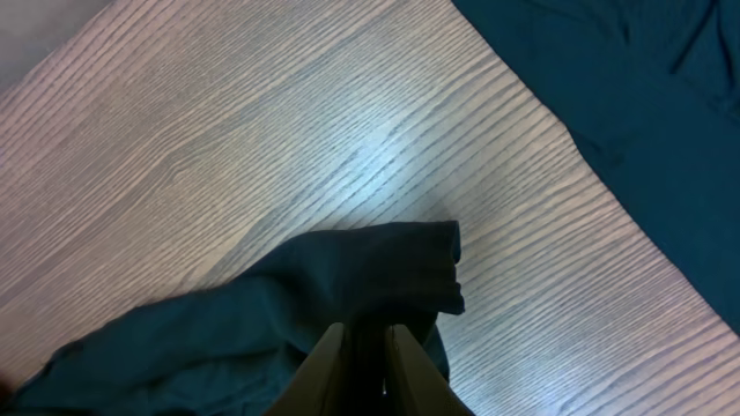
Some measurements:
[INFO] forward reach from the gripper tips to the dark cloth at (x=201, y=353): 7.5 inches
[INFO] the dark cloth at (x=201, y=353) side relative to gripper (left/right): left
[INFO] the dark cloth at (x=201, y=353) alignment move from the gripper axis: left 6.2 inches, down 7.9 inches
